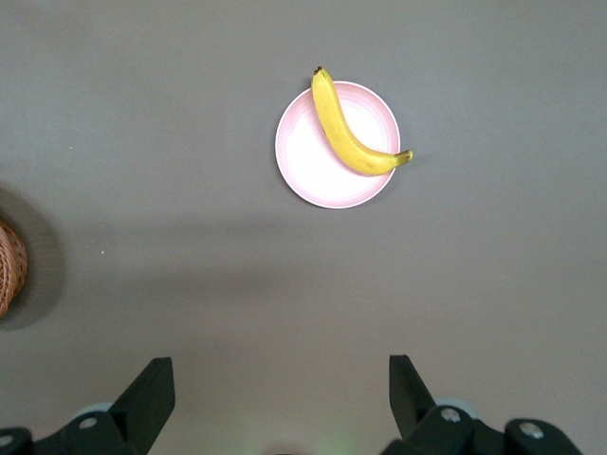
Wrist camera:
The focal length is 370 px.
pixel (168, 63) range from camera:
577 mm
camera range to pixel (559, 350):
659 mm
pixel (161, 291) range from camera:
639 mm
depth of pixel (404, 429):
125 mm
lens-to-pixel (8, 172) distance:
603 mm
